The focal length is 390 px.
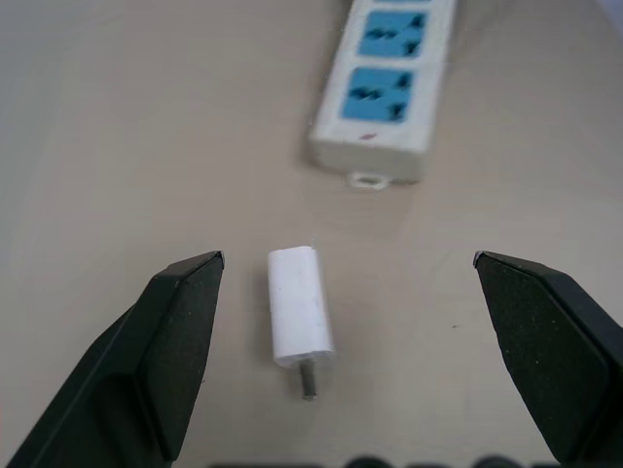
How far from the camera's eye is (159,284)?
7.5cm

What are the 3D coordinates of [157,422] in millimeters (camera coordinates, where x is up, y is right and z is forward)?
(-32, -26, 64)

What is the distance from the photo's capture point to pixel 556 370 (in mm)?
70

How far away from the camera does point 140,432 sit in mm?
64

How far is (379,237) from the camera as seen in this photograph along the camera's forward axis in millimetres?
188

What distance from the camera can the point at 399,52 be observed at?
19.7 cm

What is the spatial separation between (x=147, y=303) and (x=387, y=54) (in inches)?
7.13

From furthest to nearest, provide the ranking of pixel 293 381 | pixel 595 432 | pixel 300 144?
pixel 300 144, pixel 293 381, pixel 595 432

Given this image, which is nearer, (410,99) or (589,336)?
(589,336)

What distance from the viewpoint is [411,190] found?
0.196 meters

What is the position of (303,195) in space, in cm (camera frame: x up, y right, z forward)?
(2.2, -0.4, 20.4)

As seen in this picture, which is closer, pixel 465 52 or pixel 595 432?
pixel 595 432

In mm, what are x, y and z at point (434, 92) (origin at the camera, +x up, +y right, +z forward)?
(70, 59, 184)

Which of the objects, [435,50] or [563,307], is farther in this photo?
[435,50]

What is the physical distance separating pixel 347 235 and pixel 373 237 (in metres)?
0.013

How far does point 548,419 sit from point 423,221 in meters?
0.124

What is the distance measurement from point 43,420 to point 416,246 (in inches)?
6.24

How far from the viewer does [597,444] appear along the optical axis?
62mm

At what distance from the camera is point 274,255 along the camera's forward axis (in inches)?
6.35

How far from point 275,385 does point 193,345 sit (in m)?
0.093

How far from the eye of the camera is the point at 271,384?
0.163 metres

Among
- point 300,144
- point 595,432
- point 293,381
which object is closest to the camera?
point 595,432

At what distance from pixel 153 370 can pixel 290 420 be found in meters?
0.109
